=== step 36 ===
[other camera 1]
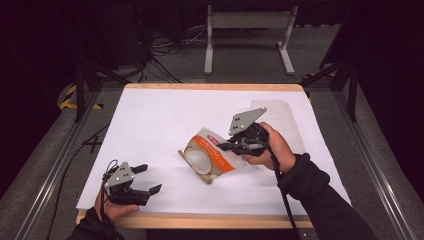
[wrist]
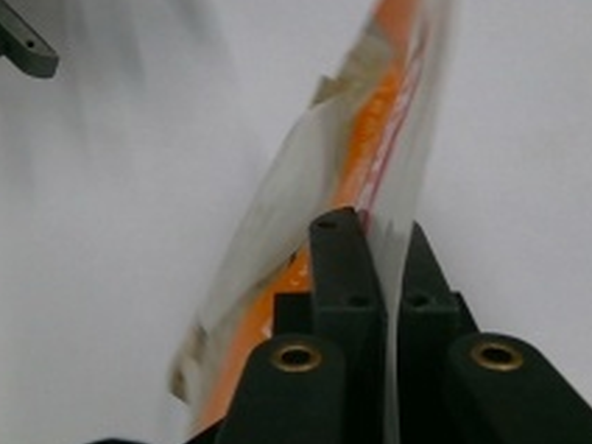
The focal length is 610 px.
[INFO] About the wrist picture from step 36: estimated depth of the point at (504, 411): 2.4 inches
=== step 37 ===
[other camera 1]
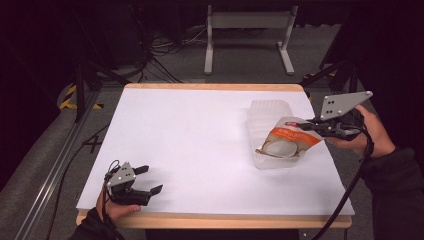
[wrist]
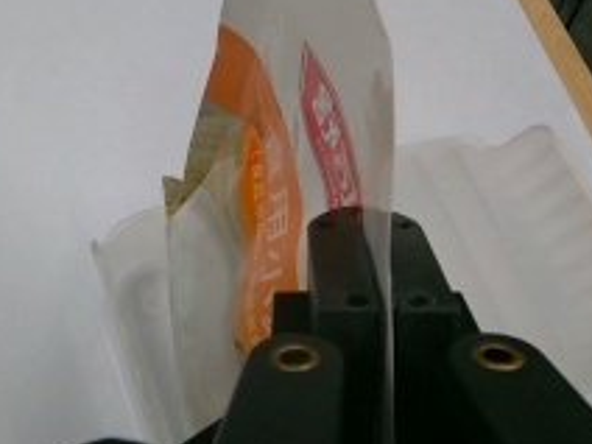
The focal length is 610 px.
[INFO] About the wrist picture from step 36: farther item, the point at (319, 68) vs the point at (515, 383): the point at (319, 68)
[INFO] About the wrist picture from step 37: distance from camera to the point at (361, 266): 3.5 inches
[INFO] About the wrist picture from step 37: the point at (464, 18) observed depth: 18.7 inches
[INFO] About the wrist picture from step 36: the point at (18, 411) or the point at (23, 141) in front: the point at (18, 411)
